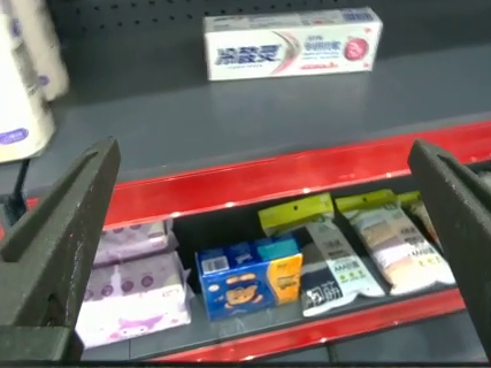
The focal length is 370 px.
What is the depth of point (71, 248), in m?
0.093
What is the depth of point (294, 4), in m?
0.566
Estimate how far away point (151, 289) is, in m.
0.605
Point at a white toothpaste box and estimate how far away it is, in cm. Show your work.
Pixel: (292, 44)
Edges: (205, 49), (380, 39)
Apparent span = √((380 - 205)² + (49 - 39)²) = 175 px
Physical span ≈ 19.7 cm
Depth = focal length × physical span / apparent span = 370 × 19.7 / 175 = 41.7 cm
